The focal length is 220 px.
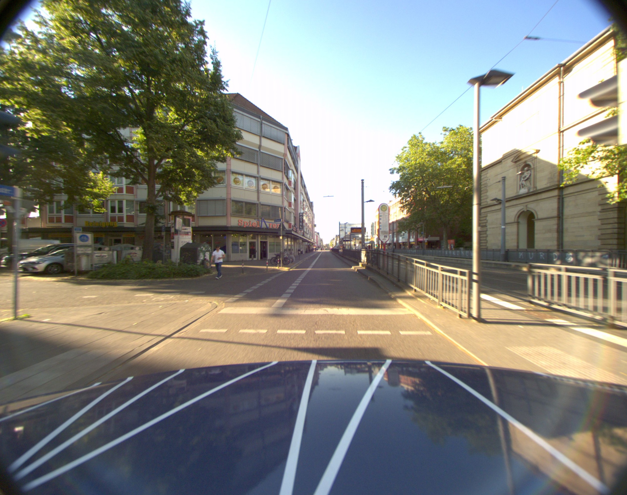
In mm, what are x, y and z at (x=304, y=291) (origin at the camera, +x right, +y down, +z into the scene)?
(-366, 1527, 8188)

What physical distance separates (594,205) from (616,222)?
180 centimetres

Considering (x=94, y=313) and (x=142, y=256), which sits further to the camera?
(x=142, y=256)

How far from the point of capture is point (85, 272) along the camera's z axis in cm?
1112

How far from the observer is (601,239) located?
15.3 m

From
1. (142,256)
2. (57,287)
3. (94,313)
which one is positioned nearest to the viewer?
(94,313)

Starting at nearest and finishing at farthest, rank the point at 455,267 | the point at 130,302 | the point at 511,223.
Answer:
the point at 130,302 < the point at 455,267 < the point at 511,223

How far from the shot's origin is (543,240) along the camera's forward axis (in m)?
19.1

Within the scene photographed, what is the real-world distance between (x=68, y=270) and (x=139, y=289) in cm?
615

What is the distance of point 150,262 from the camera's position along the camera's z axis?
12594 millimetres

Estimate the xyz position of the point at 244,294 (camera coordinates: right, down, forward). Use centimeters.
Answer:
(-250, 156, 782)

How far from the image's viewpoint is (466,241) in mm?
45727

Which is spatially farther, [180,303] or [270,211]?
[270,211]

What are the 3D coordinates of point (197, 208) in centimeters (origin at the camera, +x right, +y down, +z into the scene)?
(-1208, -425, 2268)

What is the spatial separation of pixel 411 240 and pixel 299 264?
48.9 meters

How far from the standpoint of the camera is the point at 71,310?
585 cm

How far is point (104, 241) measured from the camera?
76.8ft

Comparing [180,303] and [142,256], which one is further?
[142,256]

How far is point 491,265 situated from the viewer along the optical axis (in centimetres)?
1479

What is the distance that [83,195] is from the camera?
1842cm

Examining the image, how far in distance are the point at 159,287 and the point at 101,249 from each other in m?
5.73

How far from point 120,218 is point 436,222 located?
48.0 meters

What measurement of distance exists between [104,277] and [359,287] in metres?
11.7
